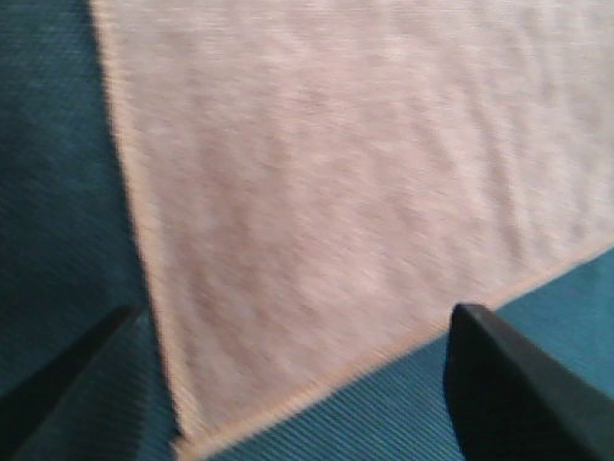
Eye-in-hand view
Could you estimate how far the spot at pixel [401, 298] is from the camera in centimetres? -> I'd estimate 22.2 centimetres.
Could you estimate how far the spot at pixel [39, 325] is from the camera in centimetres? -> I'd estimate 14.3 centimetres.
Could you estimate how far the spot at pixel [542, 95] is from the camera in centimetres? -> I'd estimate 29.2 centimetres.
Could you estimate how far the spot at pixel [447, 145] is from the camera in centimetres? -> I'd estimate 24.3 centimetres.
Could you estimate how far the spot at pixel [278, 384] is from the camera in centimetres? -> I'd estimate 18.6 centimetres.
